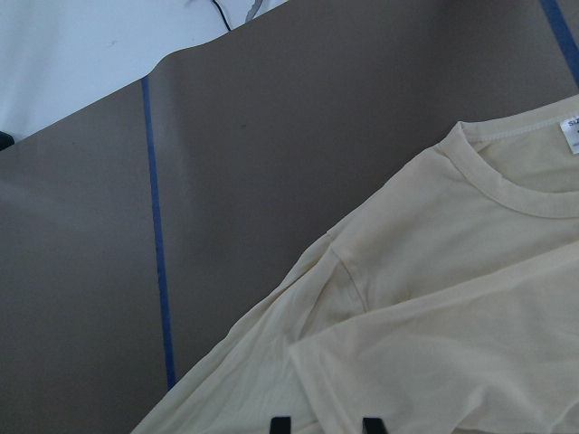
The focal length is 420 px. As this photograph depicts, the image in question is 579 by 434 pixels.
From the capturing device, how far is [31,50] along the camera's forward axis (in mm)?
809

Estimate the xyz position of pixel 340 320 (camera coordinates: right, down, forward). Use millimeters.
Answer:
(41, 86, 341)

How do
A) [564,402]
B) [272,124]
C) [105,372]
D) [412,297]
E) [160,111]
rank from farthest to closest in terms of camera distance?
[160,111] → [105,372] → [272,124] → [412,297] → [564,402]

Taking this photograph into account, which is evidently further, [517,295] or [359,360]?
[359,360]

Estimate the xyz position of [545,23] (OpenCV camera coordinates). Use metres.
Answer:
(0.196, -0.148, 0.320)

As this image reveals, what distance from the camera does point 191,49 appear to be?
477 millimetres

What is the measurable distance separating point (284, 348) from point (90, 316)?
0.241 m

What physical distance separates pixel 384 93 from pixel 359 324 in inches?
7.79

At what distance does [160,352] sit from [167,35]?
48.3cm

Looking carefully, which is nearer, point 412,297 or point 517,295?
point 517,295

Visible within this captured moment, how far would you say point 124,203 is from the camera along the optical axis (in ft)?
1.558

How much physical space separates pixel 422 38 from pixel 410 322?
239 millimetres

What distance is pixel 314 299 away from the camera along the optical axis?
0.355 meters

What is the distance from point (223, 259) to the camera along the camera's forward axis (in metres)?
0.404

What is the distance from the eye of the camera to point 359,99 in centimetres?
37.5

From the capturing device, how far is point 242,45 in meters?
0.445

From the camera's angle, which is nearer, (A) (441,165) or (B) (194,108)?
(A) (441,165)

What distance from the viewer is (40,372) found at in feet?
1.572

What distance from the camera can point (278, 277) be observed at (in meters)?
0.376

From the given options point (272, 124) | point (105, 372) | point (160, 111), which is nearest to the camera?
point (272, 124)

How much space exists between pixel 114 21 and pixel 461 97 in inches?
24.68

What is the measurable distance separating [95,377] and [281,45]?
0.397 meters

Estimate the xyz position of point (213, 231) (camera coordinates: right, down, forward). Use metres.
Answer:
(-0.076, 0.016, 0.414)
